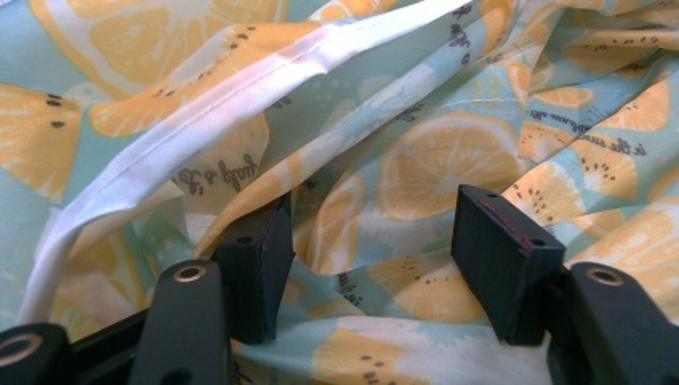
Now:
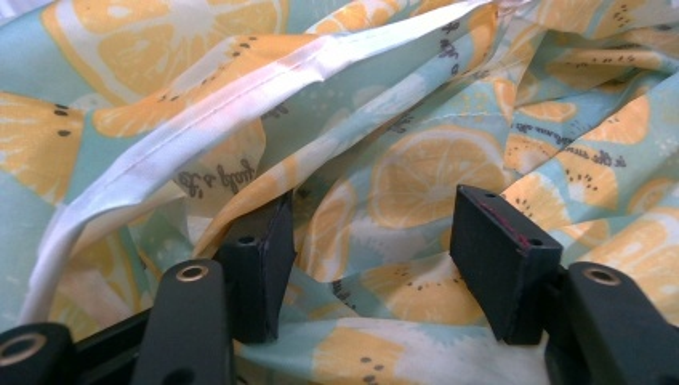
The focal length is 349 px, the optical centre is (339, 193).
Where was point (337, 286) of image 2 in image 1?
[343, 279]
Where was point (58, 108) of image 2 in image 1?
[51, 98]
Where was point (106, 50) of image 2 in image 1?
[99, 36]
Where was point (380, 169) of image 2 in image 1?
[388, 159]
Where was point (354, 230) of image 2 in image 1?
[363, 222]
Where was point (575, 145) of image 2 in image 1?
[592, 133]
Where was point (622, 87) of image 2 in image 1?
[643, 71]
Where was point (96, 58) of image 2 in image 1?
[89, 45]
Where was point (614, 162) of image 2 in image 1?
[633, 151]
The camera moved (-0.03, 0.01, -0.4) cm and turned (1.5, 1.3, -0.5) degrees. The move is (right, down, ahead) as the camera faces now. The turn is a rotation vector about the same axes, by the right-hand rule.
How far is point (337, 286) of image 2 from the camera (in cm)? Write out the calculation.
In image 1: (343, 279)
Lens distortion: small
With the camera's turn undone = (343, 279) rotated by (-1.5, -1.3, 0.5) degrees = (334, 289)
Shift in x = 334 − 337 = -3 px, too small to triangulate
Depth ≈ 10.1 cm
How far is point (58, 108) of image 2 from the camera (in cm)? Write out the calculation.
In image 1: (51, 98)
Lens distortion: small
With the camera's turn undone = (51, 98) rotated by (-1.5, -1.3, 0.5) degrees = (40, 103)
Shift in x = 40 − 58 = -18 px
Pixels from centre = 40 − 339 = -299 px
Depth = (focal length × move right − pixels from centre × move ahead) ÷ shift = (349 × (-0.03) − (-299) × (-0.4)) ÷ (-18) = (-10.47 − 119.6) ÷ (-18) = -130.07 ÷ (-18) = 7.2 cm
